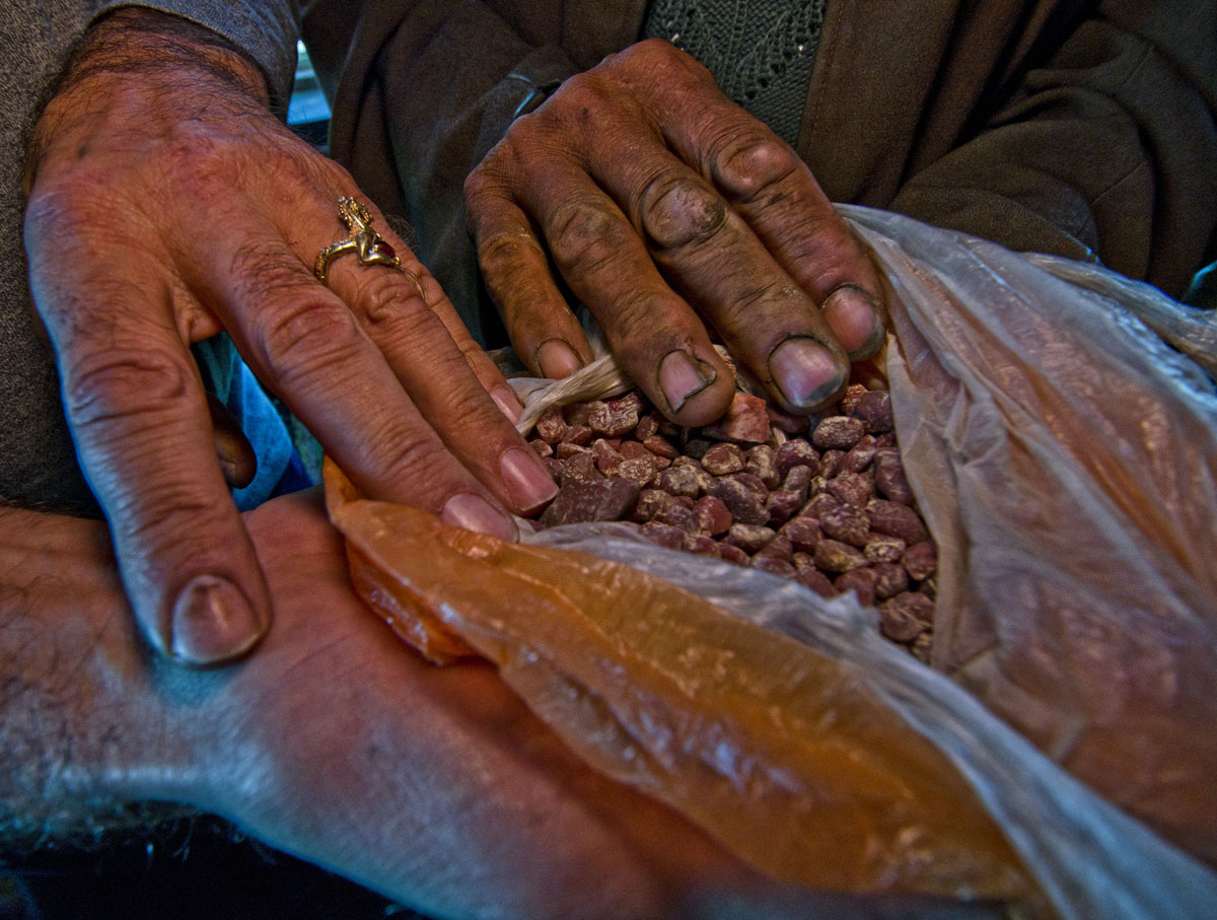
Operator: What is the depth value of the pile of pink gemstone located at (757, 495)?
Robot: Somewhere near 0.243 meters.
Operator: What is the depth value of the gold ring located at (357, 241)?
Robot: Somewhere near 0.256 meters.
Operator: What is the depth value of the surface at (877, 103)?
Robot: Somewhere near 0.337 meters.
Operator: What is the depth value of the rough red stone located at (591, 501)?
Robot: Somewhere near 0.235 meters.
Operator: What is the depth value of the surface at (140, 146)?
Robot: Somewhere near 0.248 meters.
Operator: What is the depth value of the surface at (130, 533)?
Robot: Somewhere near 0.194 meters.
